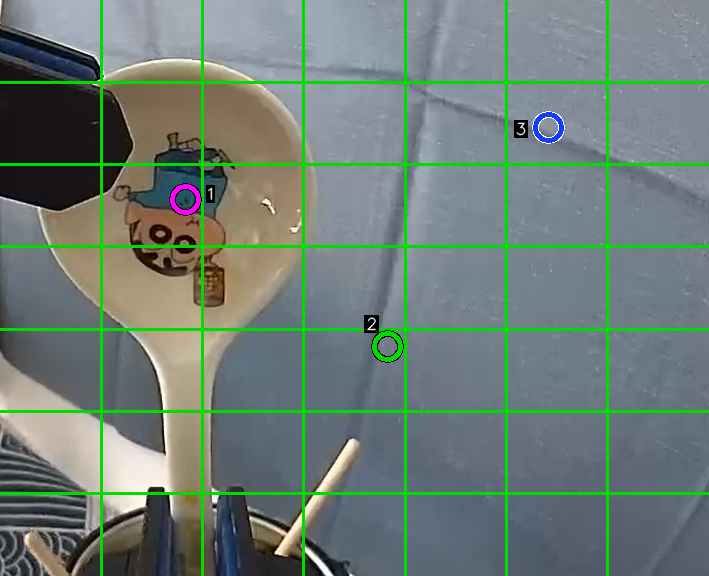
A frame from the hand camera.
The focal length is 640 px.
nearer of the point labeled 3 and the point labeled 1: the point labeled 1
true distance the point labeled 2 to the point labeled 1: 27.4 cm
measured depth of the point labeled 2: 35.9 cm
